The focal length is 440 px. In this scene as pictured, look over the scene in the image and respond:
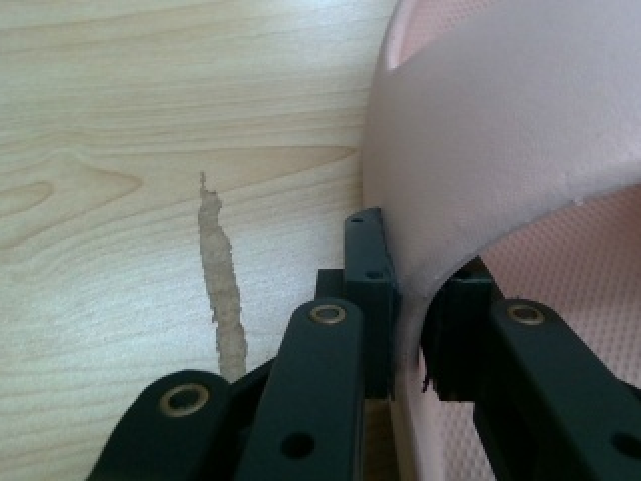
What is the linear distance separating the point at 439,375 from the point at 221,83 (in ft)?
0.41

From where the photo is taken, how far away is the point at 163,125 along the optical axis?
149 mm

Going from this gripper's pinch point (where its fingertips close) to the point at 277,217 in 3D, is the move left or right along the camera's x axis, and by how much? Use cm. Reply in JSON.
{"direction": "left", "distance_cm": 3.2}

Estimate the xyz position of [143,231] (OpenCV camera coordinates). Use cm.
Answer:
(-5.4, -0.3, 13.7)

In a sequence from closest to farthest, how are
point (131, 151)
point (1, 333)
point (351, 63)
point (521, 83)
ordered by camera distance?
point (521, 83) < point (1, 333) < point (131, 151) < point (351, 63)

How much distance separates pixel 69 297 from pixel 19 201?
3.4 centimetres

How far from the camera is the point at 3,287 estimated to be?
0.13 meters

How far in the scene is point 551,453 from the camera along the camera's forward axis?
0.05 m

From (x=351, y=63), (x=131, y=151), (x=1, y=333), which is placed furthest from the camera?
(x=351, y=63)

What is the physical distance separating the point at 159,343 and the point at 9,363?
3.7 centimetres

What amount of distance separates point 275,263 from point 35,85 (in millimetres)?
98

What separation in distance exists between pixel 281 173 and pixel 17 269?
3.19 inches

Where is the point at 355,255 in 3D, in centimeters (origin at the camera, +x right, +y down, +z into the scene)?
(0.7, 0.3, 8.6)

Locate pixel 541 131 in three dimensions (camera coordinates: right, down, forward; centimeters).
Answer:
(3.6, -1.8, 6.8)

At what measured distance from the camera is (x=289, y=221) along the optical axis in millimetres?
143

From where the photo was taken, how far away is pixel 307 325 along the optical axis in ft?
0.23

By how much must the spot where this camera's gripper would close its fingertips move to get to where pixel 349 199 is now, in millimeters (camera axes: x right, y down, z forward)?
(-9, -16, 38)

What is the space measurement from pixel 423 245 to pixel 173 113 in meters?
0.11

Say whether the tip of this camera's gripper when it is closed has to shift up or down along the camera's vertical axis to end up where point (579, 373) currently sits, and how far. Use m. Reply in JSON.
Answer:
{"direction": "down", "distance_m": 0.016}

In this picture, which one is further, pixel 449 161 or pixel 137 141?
pixel 137 141

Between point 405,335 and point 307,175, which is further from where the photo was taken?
point 307,175

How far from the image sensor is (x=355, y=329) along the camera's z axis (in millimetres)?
69

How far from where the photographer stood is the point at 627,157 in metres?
0.06

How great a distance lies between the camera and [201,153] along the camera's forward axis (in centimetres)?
14.8

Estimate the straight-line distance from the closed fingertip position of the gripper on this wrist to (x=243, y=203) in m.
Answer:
0.06

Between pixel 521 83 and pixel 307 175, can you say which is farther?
pixel 307 175

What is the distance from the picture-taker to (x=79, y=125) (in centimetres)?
14.6
